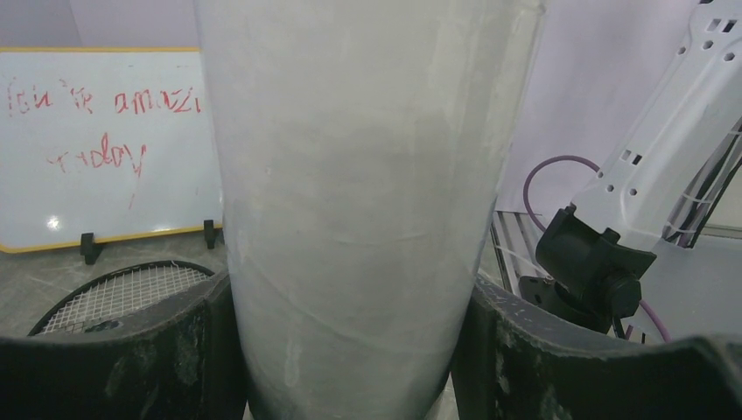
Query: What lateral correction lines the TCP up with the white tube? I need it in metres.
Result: right: 0.006 m
